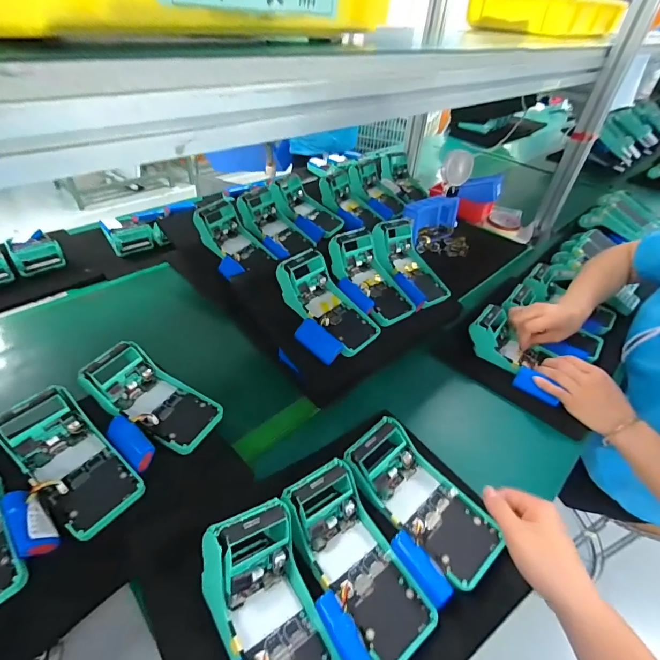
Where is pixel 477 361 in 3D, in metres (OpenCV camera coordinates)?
(0.249, 0.053, 0.619)

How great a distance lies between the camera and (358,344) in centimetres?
53.3

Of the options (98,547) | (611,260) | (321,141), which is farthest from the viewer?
(321,141)

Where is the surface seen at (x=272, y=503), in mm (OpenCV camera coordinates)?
(-54, 163, 344)

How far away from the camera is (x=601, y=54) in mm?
695

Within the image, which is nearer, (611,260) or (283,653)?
(283,653)

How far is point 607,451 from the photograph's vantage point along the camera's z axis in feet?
2.083

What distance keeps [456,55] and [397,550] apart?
53.3 centimetres

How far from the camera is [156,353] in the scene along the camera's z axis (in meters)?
0.843

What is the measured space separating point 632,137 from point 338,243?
1.588 m

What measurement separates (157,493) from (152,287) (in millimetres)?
507

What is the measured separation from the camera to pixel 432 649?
32.7 centimetres

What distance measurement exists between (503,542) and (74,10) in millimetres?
523

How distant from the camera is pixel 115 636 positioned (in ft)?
1.075

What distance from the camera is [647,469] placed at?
0.489 m

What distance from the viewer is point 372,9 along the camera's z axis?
387 millimetres

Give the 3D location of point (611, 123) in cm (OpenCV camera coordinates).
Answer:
(115.5, -84.8, 150.3)

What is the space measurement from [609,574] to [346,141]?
2652 mm

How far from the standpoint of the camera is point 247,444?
0.473 metres

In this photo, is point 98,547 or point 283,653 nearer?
point 283,653

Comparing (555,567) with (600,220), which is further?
(600,220)

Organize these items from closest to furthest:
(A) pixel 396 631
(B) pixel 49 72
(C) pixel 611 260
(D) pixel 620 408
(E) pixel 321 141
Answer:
(B) pixel 49 72, (A) pixel 396 631, (D) pixel 620 408, (C) pixel 611 260, (E) pixel 321 141

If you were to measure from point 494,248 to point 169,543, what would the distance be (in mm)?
885
